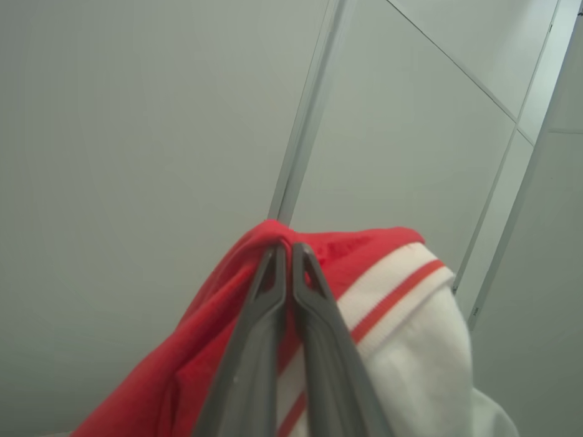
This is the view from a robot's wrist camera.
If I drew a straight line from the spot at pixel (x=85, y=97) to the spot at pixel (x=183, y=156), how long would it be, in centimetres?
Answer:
Around 13.8 centimetres.
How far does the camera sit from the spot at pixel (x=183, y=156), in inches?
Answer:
I'd say 18.4 inches.
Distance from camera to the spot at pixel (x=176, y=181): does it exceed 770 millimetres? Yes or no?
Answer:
No.
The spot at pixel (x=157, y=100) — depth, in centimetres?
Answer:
That's 42.7 centimetres.
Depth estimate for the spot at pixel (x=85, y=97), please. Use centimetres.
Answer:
Close to 38.3 centimetres.
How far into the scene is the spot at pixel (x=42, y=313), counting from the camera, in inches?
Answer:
Approximately 15.9 inches.
